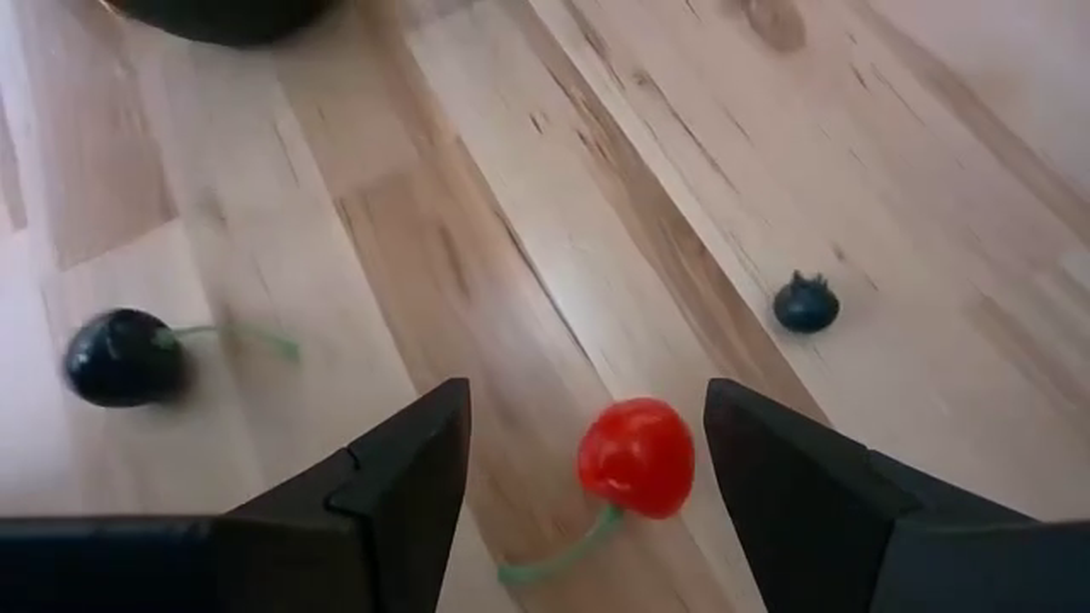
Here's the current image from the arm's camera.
Q1. Guess how far the small red cherry at 634,458 is from the lens. Report lengths in m. A rough figure will do. Just the number.
A1. 0.12

Q2. What's the distance from my viewpoint to the dark cherry at 120,360 (m)? A rough figure will do. Just the number.
A2. 0.14

Q3. is the dark berry over 0.03 m wide
True or false?
A3. False

Q4. Estimate depth: the dark berry. Report lengths in m. A rough figure will do. Just the number.
A4. 0.14

